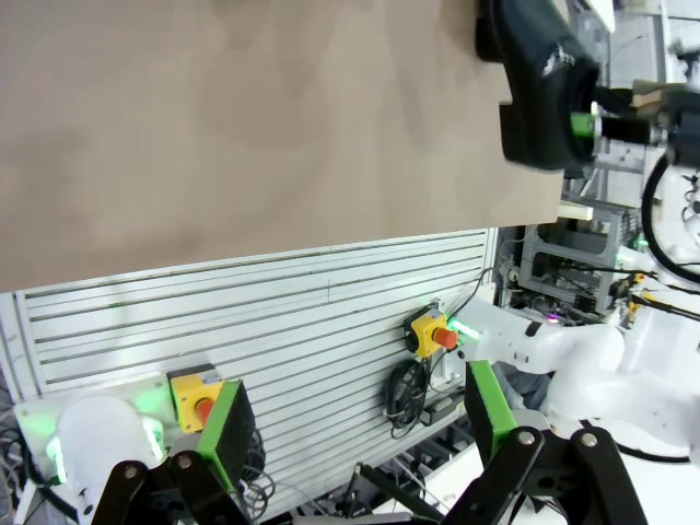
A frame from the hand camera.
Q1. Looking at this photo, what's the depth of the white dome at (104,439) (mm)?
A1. ~385 mm

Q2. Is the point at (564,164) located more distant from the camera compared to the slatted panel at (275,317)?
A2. No

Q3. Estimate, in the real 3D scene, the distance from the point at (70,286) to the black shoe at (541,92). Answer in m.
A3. ~0.579 m

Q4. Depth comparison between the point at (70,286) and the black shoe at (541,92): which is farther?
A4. The point at (70,286)

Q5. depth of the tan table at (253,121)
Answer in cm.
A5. ~37.6 cm

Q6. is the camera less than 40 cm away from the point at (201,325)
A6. No

